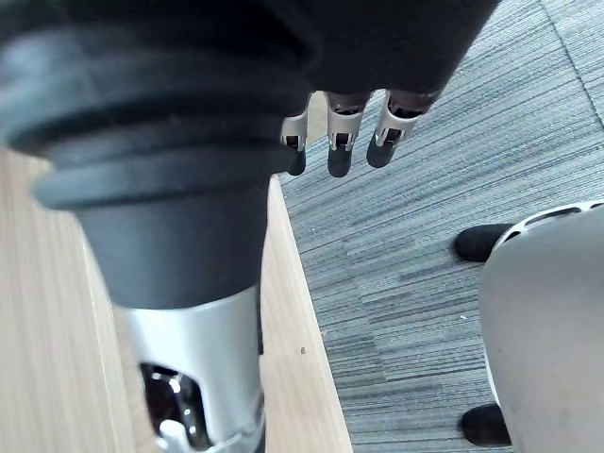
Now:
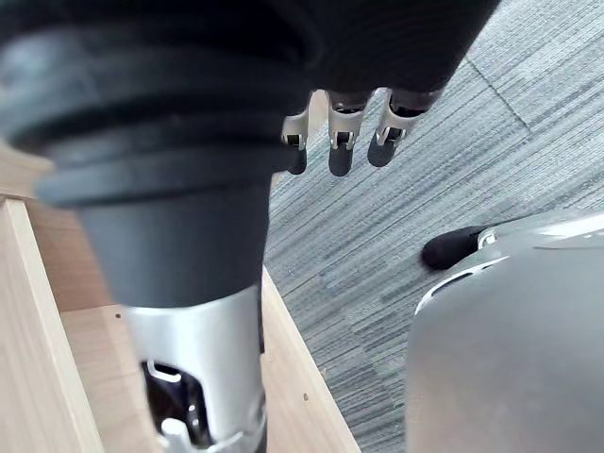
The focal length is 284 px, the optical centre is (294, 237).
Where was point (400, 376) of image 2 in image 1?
[398, 353]
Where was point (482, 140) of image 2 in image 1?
[554, 135]
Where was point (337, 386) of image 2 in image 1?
[334, 349]
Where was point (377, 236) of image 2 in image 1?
[413, 213]
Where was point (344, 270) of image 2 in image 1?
[369, 241]
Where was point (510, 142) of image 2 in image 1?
[582, 144]
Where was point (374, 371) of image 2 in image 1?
[373, 343]
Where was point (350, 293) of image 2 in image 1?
[369, 264]
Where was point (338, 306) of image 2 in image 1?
[353, 274]
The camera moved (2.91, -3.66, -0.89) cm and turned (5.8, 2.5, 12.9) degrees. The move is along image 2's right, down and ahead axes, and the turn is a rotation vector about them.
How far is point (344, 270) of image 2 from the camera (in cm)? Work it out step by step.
Same point in image 1: (369, 241)
Lens distortion: small
Without the rotation = (369, 241) rotated by (-5.8, -2.5, -12.9) degrees = (358, 254)
Parallax in y = 254 - 270 = -16 px
Pixels from centre = 254 - 237 = 17 px
Depth = (focal length * move down - pixels from centre * move ahead) / parallax = (284 * (-3.66) - 17 * (-0.89)) / (-16) = (-1039.44 - (-15.13)) / (-16) = -1024.31 / (-16) = 64.0 cm
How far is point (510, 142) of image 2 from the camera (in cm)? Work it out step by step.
Same point in image 1: (582, 144)
Lens distortion: too large to triangulate
Estimated depth ≈ 50.3 cm
